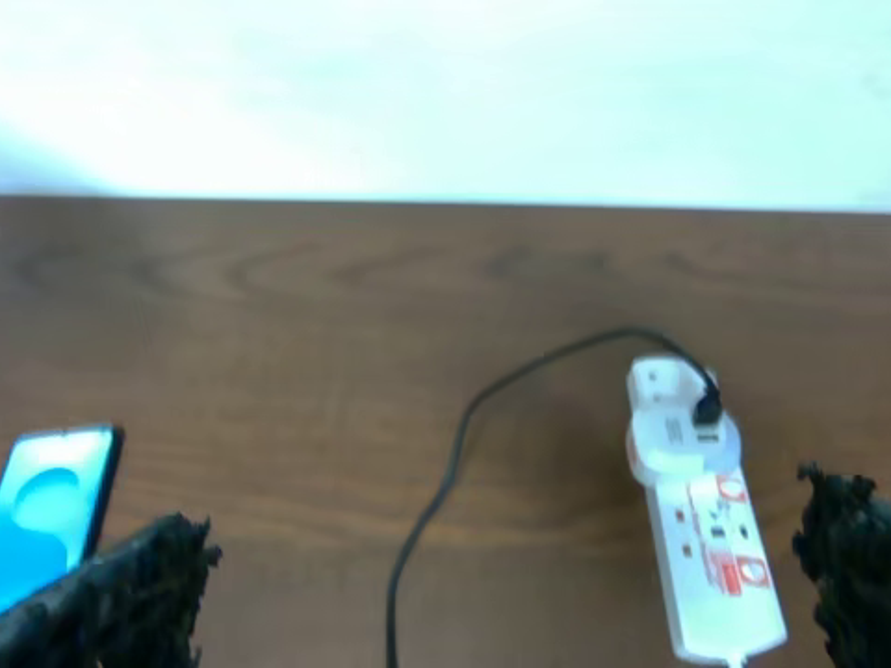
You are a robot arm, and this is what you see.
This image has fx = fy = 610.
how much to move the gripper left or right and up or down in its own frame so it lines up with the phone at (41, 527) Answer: left: 0.293 m and down: 0.214 m
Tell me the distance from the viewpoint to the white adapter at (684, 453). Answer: around 0.381 m
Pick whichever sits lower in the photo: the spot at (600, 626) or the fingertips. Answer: the spot at (600, 626)
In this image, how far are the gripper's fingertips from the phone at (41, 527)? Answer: around 0.432 m
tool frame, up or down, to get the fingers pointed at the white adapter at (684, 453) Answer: down
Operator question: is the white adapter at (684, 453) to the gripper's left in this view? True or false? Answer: false
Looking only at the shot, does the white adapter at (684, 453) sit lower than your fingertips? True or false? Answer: false
